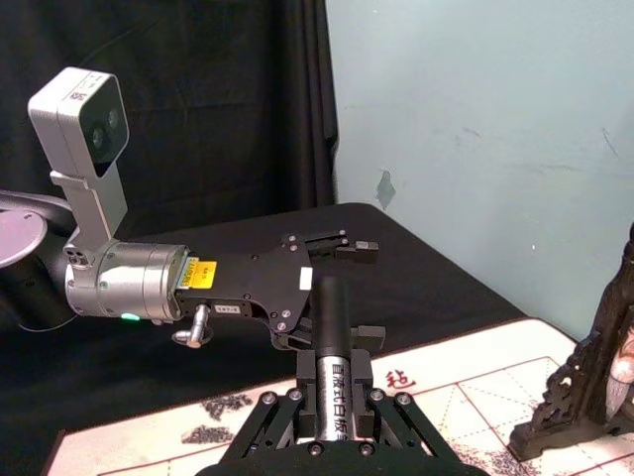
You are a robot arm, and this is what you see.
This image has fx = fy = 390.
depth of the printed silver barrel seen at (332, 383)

Approximately 15.4 cm

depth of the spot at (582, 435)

Approximately 29.3 cm

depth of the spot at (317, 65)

Approximately 85.1 cm

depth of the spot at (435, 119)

Approximately 56.8 cm

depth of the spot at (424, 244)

Approximately 62.9 cm

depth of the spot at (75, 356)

Approximately 42.5 cm

